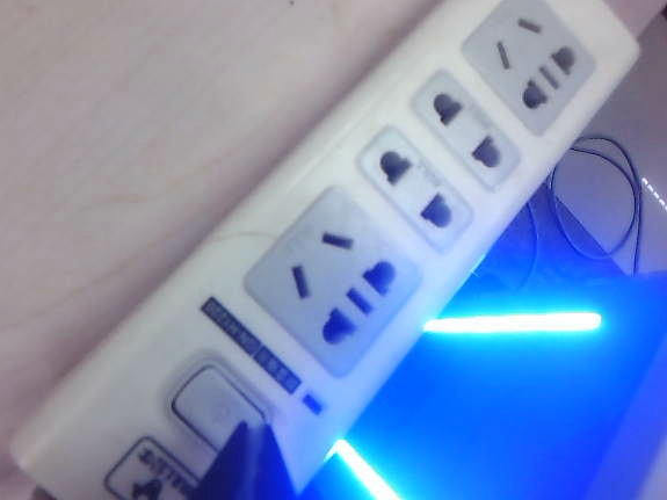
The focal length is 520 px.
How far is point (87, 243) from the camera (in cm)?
14.5
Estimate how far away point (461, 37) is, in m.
0.145
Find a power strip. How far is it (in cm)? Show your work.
Position in the image: (297, 308)
Edges: (264, 182), (419, 336)
Apparent size = √((419 − 264)² + (336 − 182)²) = 218 px
Real size ≈ 5.4 cm
Depth = focal length × real size ÷ apparent size = 520 × 5.4 ÷ 218 = 12.9 cm
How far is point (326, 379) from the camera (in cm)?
12.3
